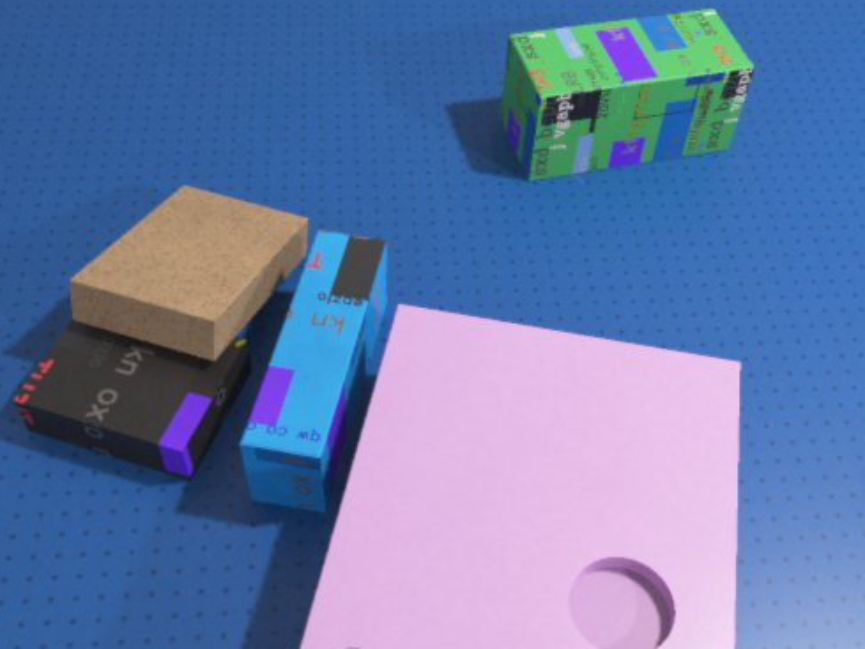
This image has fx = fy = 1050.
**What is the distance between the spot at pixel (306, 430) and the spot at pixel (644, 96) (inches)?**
9.6

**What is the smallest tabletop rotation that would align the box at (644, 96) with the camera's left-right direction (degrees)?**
15

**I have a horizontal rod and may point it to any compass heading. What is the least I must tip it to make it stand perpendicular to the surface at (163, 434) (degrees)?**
89

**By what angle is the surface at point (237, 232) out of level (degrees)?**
17

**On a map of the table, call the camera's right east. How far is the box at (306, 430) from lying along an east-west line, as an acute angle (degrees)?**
79

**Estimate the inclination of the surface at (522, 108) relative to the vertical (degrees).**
0

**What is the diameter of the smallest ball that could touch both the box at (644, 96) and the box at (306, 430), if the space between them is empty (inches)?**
4.2

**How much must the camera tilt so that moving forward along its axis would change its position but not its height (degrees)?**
50

